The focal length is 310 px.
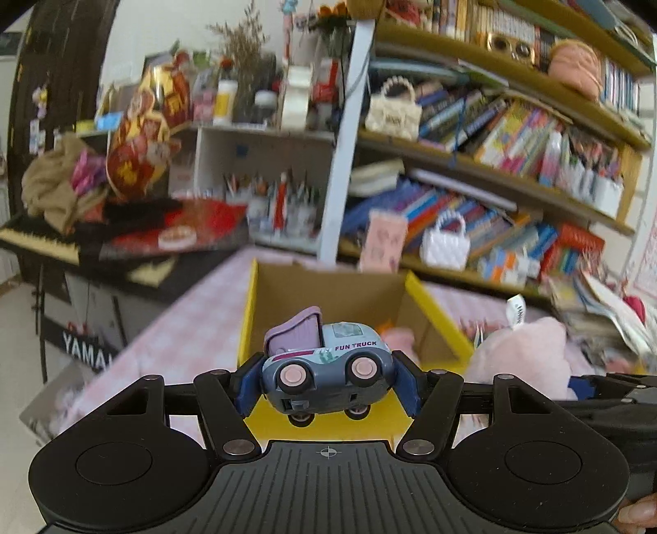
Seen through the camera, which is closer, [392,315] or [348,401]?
[348,401]

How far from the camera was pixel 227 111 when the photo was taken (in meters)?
0.698

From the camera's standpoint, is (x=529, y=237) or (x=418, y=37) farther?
(x=529, y=237)

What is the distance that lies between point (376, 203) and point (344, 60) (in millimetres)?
398

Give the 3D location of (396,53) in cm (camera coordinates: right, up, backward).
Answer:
(17.3, 60.5, -62.8)

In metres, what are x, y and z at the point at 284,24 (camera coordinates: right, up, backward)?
(-0.137, 0.764, -0.659)

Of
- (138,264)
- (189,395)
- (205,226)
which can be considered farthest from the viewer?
(205,226)

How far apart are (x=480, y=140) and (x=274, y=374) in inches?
31.20

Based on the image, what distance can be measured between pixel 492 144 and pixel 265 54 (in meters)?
0.681

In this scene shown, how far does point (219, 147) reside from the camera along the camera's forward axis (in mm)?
835

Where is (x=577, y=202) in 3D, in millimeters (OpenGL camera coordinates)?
(655, 214, -600)

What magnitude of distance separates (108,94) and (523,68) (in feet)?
4.805

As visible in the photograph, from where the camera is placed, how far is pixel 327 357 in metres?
0.120

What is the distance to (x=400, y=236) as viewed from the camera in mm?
609

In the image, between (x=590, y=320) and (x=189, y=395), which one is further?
(x=590, y=320)

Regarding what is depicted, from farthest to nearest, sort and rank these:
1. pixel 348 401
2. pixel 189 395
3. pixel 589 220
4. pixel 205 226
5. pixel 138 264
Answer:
pixel 589 220 → pixel 205 226 → pixel 138 264 → pixel 348 401 → pixel 189 395

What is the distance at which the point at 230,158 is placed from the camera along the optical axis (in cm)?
91.7

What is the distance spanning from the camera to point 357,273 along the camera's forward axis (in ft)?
1.457

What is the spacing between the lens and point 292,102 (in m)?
0.564

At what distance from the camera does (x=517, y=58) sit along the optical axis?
50.6 centimetres

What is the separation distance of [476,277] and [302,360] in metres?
0.738

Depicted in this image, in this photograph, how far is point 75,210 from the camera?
2.106 ft

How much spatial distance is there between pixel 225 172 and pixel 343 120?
440 mm
